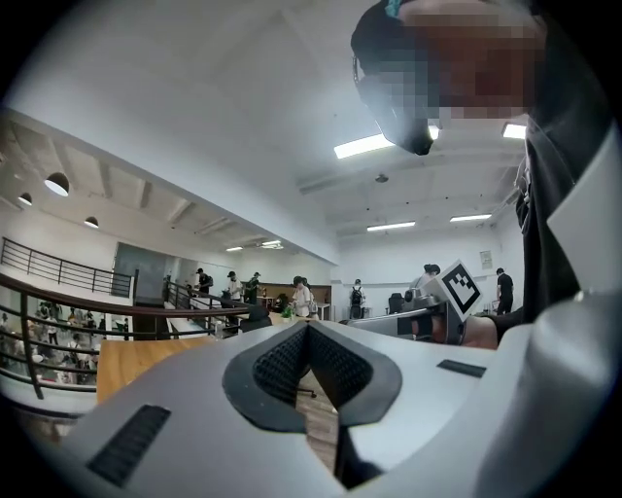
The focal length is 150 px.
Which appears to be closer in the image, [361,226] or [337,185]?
[337,185]

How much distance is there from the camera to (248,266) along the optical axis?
6.541 meters

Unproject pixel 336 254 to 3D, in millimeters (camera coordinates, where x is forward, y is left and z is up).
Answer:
(4930, -907, -134)

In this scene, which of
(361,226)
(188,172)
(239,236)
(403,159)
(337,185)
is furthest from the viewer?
(239,236)

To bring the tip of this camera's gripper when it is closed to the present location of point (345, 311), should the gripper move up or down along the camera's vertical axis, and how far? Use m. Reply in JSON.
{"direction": "down", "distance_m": 1.975}

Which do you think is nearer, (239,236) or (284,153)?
(284,153)

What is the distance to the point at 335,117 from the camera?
161.0 centimetres

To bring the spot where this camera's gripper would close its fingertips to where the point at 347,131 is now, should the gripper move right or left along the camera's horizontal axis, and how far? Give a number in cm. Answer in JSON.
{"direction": "right", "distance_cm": 55.4}

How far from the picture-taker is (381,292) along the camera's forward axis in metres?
4.359

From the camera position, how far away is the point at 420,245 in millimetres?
4208

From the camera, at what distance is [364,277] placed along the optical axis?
4660 mm

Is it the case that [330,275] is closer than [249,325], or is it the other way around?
[249,325]

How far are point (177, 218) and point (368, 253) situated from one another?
718.4 cm

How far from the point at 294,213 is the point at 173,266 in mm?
5767

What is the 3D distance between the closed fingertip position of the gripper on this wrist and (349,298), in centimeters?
498.6

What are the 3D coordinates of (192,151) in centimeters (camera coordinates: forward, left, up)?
(111.5, 122.2, 103.8)

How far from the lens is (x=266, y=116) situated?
1.603 m

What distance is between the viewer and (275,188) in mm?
2353

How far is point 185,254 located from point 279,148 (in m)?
5.895

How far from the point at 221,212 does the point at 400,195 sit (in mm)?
3718

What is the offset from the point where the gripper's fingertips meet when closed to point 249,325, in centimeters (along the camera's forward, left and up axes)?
(131.0, 66.2, -75.6)

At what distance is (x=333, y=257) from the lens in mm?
4591

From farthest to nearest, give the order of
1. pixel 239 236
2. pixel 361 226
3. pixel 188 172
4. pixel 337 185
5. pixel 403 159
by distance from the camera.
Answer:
pixel 239 236, pixel 361 226, pixel 337 185, pixel 403 159, pixel 188 172

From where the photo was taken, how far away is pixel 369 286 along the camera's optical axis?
4536mm

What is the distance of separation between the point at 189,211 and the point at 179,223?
53.11 inches

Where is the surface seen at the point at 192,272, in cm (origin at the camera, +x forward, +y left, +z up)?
(533.4, 505.6, -96.9)

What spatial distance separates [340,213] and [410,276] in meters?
3.005
